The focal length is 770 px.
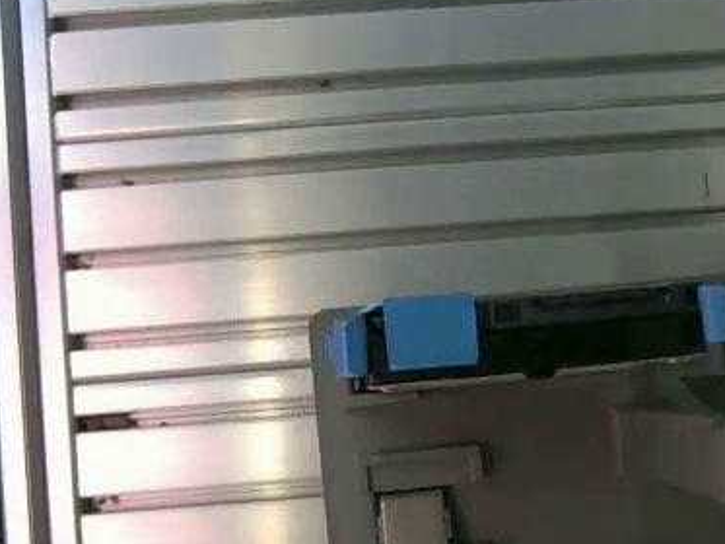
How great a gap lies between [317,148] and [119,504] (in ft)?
0.66

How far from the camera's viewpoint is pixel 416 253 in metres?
0.39

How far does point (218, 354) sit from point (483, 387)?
5.11 inches

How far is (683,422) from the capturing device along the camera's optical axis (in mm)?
275

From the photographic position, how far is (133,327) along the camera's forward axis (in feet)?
1.26

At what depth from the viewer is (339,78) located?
401mm

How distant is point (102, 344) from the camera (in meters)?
0.38

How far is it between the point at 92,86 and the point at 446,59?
17.8 centimetres

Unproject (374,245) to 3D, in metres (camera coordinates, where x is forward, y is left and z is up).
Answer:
(0.388, -0.006, 0.012)

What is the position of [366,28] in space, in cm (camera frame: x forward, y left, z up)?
(40.3, -0.2, 12.2)

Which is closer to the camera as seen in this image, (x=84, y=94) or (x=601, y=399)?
(x=601, y=399)

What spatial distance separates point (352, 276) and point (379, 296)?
1.7cm

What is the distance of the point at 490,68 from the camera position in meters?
0.40

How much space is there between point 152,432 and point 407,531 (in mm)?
133

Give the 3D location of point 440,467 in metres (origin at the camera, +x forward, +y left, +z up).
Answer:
(0.354, -0.037, -0.092)

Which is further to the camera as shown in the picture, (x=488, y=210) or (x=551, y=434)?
(x=488, y=210)

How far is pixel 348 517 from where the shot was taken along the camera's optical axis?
358 mm

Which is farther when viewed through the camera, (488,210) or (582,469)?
(488,210)

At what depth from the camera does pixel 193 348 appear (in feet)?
1.25

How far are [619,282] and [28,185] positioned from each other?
29.9cm

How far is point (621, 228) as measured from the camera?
386 millimetres
